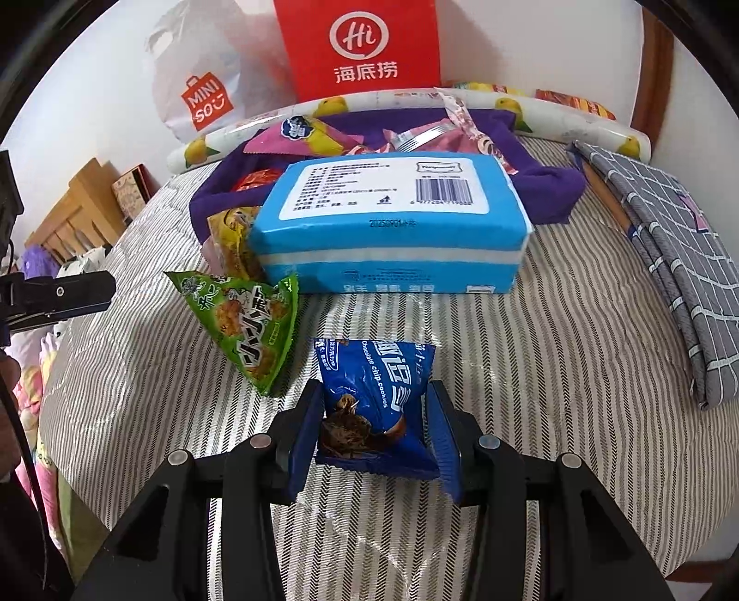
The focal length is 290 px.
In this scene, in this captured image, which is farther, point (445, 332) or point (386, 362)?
point (445, 332)

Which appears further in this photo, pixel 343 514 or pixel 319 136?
pixel 319 136

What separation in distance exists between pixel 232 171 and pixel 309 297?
0.209 meters

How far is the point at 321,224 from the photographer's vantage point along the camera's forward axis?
14.1 cm

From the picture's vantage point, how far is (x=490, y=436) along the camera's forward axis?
0.078 meters

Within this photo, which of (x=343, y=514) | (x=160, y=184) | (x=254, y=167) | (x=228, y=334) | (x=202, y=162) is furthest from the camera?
(x=160, y=184)

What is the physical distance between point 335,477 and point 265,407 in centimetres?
5.6

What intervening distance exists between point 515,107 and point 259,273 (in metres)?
0.393

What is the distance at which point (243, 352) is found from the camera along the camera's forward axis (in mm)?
137

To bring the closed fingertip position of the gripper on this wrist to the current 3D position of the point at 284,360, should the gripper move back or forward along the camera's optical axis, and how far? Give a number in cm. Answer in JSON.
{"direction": "forward", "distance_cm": 2.1}

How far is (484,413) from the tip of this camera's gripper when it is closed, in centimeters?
5.6

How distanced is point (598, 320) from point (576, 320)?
0.020 meters

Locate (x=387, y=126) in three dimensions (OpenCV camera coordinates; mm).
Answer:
(16, -252, 322)

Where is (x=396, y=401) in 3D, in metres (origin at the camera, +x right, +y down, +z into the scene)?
(0.008, 0.033, 0.106)

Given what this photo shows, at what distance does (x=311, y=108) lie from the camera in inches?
12.54

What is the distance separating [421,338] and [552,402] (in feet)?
0.276

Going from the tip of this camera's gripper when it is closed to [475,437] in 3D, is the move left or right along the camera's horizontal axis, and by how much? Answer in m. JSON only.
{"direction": "right", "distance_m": 0.030}

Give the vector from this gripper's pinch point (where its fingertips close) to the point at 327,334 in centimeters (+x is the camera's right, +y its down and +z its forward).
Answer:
(-2.9, -2.5, 3.8)

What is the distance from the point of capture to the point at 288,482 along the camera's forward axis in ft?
0.213

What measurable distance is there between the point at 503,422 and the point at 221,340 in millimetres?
153

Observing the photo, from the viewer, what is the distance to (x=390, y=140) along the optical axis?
0.231 metres

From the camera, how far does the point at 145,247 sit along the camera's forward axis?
0.275 m

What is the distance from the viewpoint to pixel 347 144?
27.6 centimetres

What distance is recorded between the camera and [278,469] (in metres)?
0.069

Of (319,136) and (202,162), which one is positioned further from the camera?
(202,162)

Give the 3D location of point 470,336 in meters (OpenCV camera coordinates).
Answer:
(0.054, 0.012, 0.155)

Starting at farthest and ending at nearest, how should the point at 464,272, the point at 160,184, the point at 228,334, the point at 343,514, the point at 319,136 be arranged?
1. the point at 160,184
2. the point at 319,136
3. the point at 464,272
4. the point at 228,334
5. the point at 343,514
